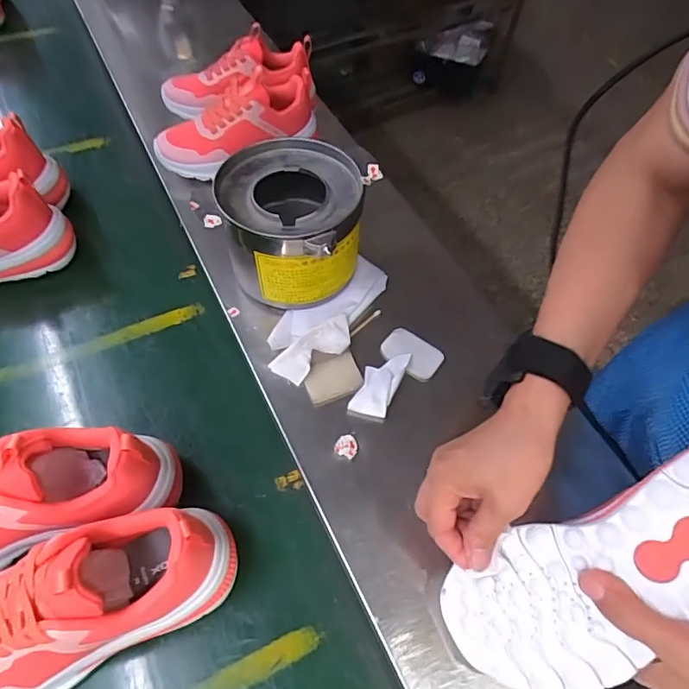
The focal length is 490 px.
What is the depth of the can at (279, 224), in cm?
51.4
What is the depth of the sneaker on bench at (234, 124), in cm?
61.3
